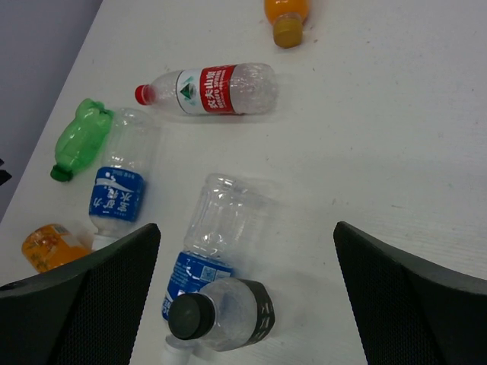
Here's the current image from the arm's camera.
If this photo were printed on thin paper and viewed through the back against a light, would the red cap at <144, 93> appear to the left or right of the short orange plastic bottle at <49, 247>?

left

Suppose the lens faces south horizontally: is the short orange plastic bottle at <49, 247> more to the west or east of the image centre?

east

Placing a thin print of this photo face down on a lightbox and looking down through the paper, which side would the red cap at <144, 93> appear on: left or right?

right

For a loop over y counting up from 0 in top-left-origin pixel coordinates, which is reached first, the short orange plastic bottle at <49, 247> or the red cap at <144, 93>?

the red cap

